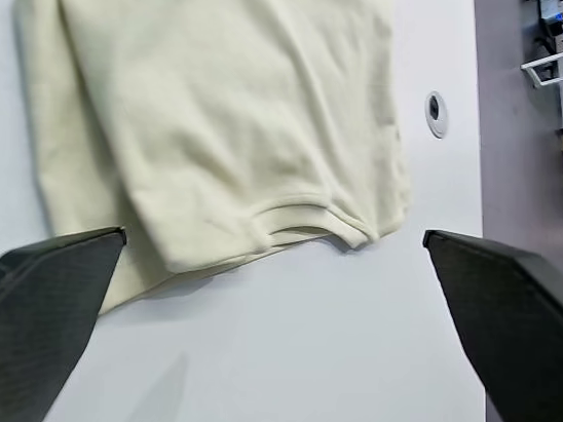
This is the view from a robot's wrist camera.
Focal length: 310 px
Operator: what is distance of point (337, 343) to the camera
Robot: 24.9cm
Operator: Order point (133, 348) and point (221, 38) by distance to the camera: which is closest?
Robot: point (133, 348)
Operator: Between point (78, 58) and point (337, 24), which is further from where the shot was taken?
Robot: point (337, 24)
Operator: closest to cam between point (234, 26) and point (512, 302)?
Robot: point (512, 302)
